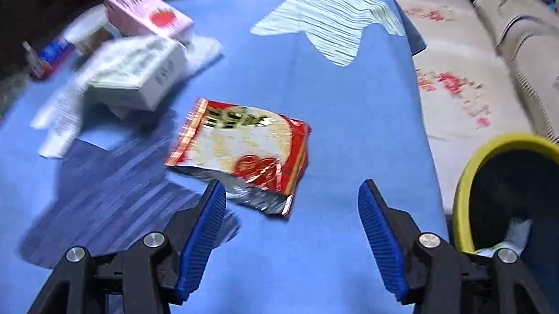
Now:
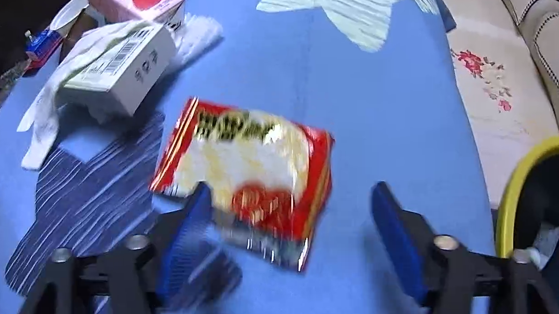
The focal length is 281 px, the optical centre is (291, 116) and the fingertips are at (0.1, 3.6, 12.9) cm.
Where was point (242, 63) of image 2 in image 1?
[240, 74]
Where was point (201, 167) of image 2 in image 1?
[209, 147]
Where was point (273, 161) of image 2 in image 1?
[264, 141]
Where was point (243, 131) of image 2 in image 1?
[242, 121]
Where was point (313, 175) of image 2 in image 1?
[294, 150]
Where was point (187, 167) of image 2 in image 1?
[197, 149]
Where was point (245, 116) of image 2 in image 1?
[244, 111]
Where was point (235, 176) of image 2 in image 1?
[236, 152]
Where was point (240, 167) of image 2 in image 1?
[240, 146]
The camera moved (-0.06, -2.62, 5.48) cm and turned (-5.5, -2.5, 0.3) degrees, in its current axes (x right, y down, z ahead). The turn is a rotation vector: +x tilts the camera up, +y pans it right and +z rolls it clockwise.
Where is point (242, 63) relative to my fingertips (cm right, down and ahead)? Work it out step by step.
Same point in image 1: (240, 74)
Lens distortion: small
Corrected for the turn = (240, 74) rotated by (5.5, 2.5, -0.3) degrees = (251, 47)
Shift in y = 47 - 63 = -16 px
Pixels from centre = 47 - 116 = -69 px
Depth = (focal length * move down - pixels from centre * move ahead) / shift = (281 * (-2.62) - (-69) * 5.48) / (-16) = (-736.22 - (-378.12)) / (-16) = -358.1 / (-16) = 22.4 cm
Right of the camera: about -4.0 cm
Down from the camera: about -4.4 cm
From the fingertips = (right, down, depth) - fingertips = (-4.0, -4.4, 22.4) - (0.1, 3.6, 12.9) = (-4.1, -8.0, 9.5) cm
Would the fingertips close on that exact spot? no
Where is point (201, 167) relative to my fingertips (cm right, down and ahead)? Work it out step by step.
Same point in image 1: (209, 147)
Lens distortion: small
Corrected for the turn = (209, 147) rotated by (5.5, 2.5, -0.3) degrees = (223, 120)
Shift in y = 120 - 167 = -47 px
Pixels from centre = 120 - 116 = 4 px
Depth = (focal length * move down - pixels from centre * move ahead) / shift = (281 * (-2.62) - 4 * 5.48) / (-47) = (-736.22 - 21.92) / (-47) = -758.14 / (-47) = 16.1 cm
Right of the camera: about -5.4 cm
Down from the camera: about 3.0 cm
From the fingertips = (right, down, depth) - fingertips = (-5.4, 3.0, 16.1) - (0.1, 3.6, 12.9) = (-5.5, -0.6, 3.2) cm
Would the fingertips close on that exact spot? no
